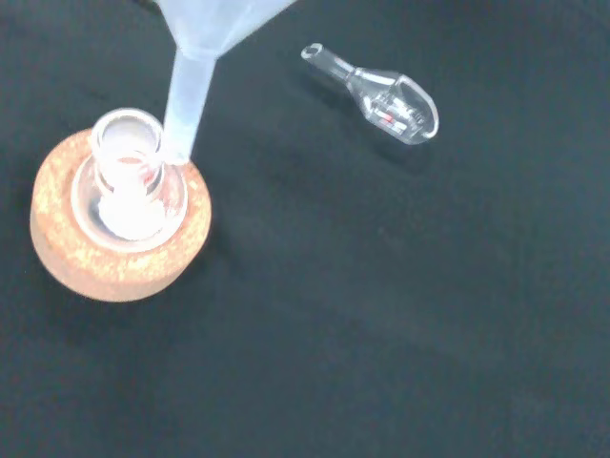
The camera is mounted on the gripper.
What margin of depth does the surface at x=581, y=321 have over the surface at x=88, y=332? Answer in a sentence.

Depth-wise, the surface at x=581, y=321 exceeds the surface at x=88, y=332 by 15.7 cm.

What margin of depth does the surface at x=421, y=268 have over the surface at x=83, y=344? Answer in a sentence.

Depth-wise, the surface at x=421, y=268 exceeds the surface at x=83, y=344 by 10.9 cm.

please estimate depth for the surface at x=235, y=60
Answer in a sentence.

The estimated depth of the surface at x=235, y=60 from the camera is 36.7 cm.

distance camera the surface at x=493, y=376
Answer in a sentence.

The surface at x=493, y=376 has a depth from the camera of 37.0 cm.

Depth reading at the surface at x=338, y=221? Answer in a sentence.

The camera's distance to the surface at x=338, y=221 comes out to 35.8 cm.

Determine the distance from the surface at x=581, y=321 to the surface at x=88, y=332. Answer in a sentence.

The 3D distance between the surface at x=581, y=321 and the surface at x=88, y=332 comes to 33.9 cm.

